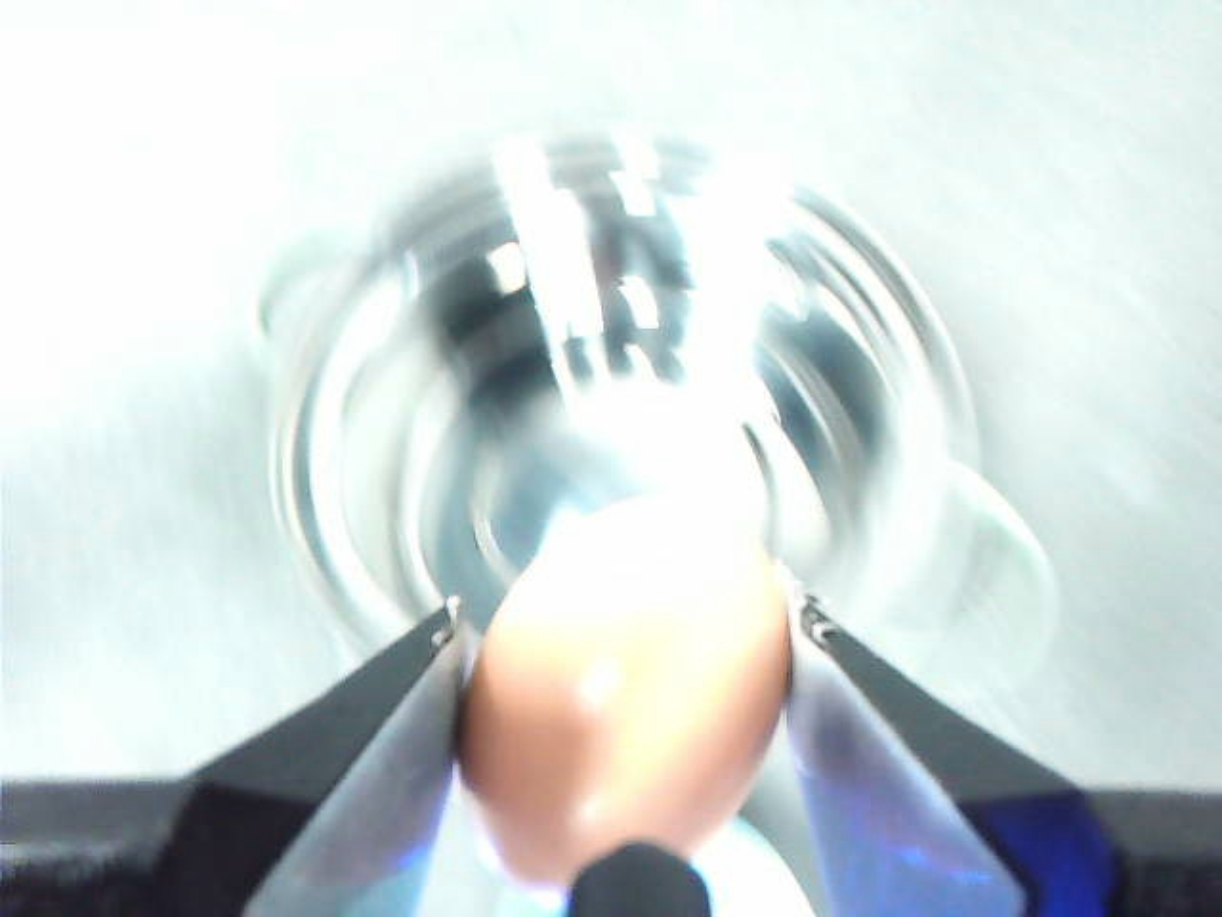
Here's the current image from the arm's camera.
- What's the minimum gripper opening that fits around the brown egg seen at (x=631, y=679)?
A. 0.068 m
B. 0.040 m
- B. 0.040 m
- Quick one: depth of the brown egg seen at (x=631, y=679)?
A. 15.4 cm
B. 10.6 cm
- B. 10.6 cm
